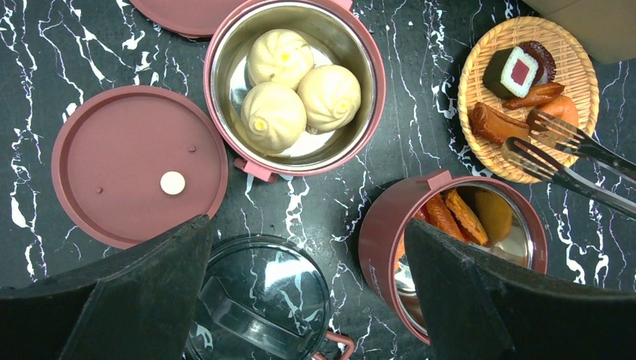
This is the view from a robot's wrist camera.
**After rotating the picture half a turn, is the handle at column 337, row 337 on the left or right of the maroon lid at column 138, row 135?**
Left

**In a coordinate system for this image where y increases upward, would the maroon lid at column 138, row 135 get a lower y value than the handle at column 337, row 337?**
No

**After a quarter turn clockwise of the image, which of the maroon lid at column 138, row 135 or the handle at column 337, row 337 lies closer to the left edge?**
The handle

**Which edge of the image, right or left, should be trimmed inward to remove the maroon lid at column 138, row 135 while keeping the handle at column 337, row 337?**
Left

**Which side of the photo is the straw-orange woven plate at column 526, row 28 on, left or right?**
Right

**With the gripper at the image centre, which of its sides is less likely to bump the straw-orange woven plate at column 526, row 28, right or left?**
Left

